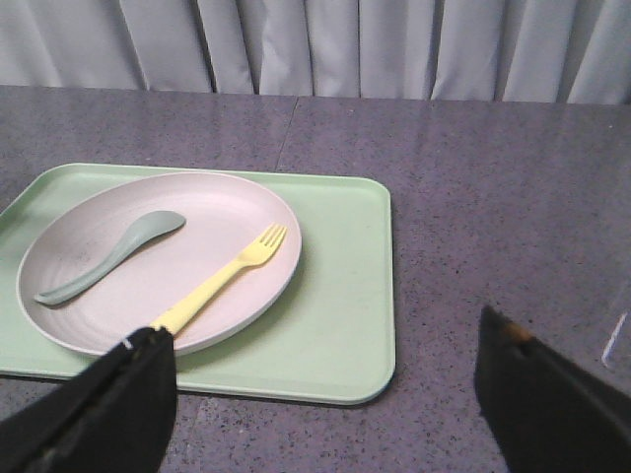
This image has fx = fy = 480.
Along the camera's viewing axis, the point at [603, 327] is 37 centimeters out.
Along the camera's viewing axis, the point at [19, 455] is 7 centimeters out.
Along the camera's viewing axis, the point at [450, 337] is 37 centimeters out.
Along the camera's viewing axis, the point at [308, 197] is 51 centimeters out.
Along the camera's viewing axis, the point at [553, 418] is 8 centimeters out.
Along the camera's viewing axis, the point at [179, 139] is 62 centimeters out.
